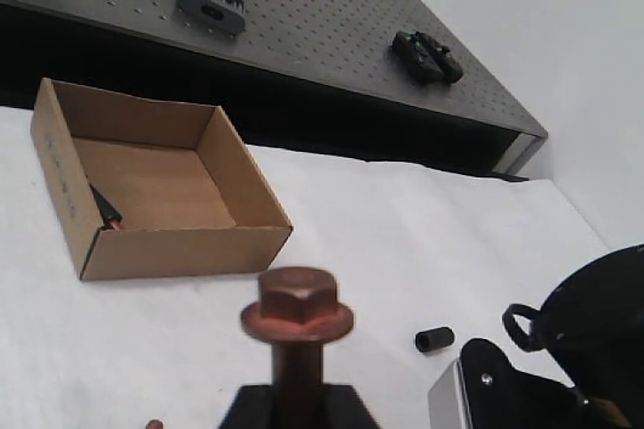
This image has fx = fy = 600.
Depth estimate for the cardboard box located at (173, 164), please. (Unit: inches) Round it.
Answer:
Roughly 20 inches from the viewpoint.
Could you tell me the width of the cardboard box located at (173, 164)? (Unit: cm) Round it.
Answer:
I'd put it at 16 centimetres.
